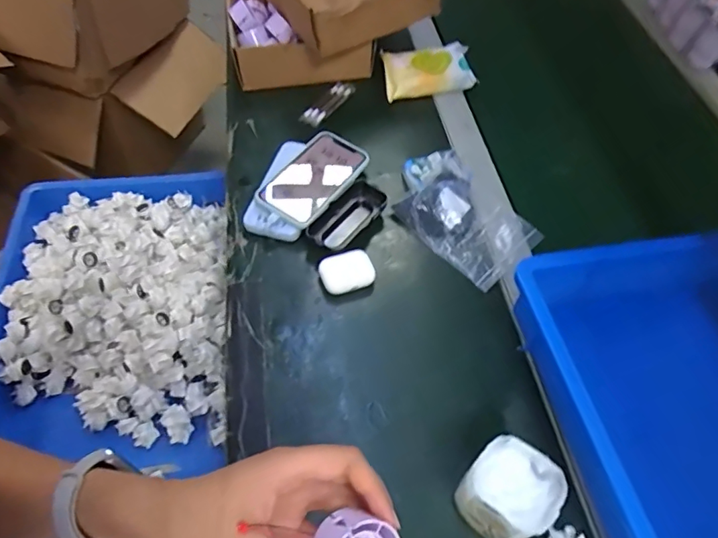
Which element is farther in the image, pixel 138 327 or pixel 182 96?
pixel 182 96

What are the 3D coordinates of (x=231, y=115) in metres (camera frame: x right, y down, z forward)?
(-0.184, -0.222, 0.730)

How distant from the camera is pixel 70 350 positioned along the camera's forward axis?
0.722 meters

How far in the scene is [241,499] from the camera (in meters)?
0.289

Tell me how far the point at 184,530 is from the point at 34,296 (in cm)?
59.1

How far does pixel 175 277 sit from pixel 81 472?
499 mm

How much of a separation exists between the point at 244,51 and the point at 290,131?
0.128 meters

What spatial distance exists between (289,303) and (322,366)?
84 mm

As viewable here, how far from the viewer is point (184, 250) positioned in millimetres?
823

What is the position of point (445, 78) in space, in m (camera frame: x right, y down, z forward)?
(0.128, -0.283, 0.755)

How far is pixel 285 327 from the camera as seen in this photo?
0.536 meters

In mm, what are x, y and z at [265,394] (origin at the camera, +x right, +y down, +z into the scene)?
(-91, 122, 489)

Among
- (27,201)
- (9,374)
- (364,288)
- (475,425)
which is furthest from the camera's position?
(27,201)

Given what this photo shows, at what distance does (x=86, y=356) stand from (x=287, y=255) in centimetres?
36.2

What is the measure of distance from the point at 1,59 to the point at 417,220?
40.66 inches

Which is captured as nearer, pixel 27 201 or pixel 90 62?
pixel 27 201

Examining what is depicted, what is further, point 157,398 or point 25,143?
point 25,143

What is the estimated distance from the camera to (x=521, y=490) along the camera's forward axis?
1.326 ft

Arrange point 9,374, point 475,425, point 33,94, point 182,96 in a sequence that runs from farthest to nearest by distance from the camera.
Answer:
point 182,96 > point 33,94 > point 9,374 > point 475,425

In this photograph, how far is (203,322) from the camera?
0.743 meters

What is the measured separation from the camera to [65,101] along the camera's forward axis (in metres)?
1.230

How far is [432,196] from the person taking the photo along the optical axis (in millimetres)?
635

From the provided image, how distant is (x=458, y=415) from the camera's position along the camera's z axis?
50.4 centimetres
